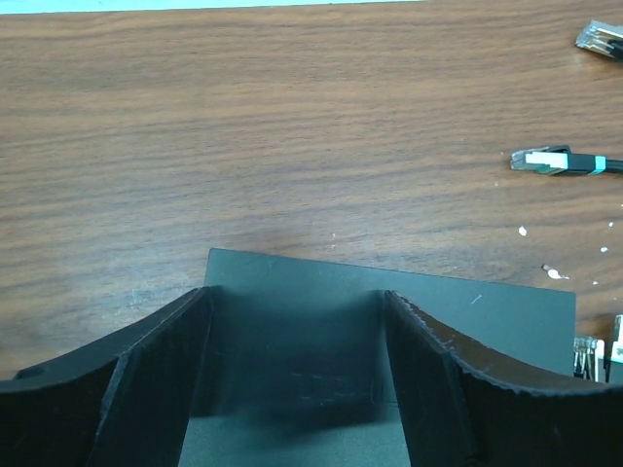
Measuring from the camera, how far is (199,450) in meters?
0.143

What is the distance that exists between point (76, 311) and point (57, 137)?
8.5cm

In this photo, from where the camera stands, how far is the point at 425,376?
0.095m

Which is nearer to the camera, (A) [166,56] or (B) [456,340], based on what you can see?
(B) [456,340]

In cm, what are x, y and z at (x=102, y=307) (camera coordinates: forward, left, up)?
(17.4, 9.9, -3.3)

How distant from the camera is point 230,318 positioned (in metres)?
0.151

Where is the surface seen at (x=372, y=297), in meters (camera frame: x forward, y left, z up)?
(0.157, -0.023, -0.025)

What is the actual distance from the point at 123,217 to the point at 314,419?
126 millimetres

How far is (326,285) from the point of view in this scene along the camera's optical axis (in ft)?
0.513

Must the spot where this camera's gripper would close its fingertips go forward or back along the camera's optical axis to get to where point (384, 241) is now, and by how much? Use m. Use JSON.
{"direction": "forward", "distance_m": 0.038}

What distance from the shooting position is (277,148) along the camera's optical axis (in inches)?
7.46

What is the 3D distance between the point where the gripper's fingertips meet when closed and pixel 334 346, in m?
0.025

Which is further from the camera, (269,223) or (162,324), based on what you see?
(269,223)

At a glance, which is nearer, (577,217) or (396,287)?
(396,287)

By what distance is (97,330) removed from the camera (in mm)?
172

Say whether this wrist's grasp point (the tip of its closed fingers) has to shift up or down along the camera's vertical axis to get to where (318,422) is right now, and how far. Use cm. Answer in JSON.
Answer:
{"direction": "down", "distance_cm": 4.8}

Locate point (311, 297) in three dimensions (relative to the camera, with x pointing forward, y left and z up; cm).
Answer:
(15.5, 0.3, -2.5)

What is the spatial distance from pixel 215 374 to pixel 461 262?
0.411ft

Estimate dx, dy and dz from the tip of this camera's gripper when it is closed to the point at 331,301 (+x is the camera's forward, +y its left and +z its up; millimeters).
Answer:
(7, -14, -2)

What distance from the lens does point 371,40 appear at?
20.1 centimetres

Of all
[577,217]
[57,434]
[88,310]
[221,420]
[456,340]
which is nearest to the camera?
[57,434]

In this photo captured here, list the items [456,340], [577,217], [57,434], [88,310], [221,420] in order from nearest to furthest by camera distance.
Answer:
[57,434] < [456,340] < [221,420] < [88,310] < [577,217]

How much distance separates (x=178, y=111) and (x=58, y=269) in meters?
0.094

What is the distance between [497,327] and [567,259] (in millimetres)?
67

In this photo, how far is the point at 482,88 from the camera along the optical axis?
201mm

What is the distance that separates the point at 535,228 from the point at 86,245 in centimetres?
22.1

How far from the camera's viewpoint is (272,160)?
18.9 cm
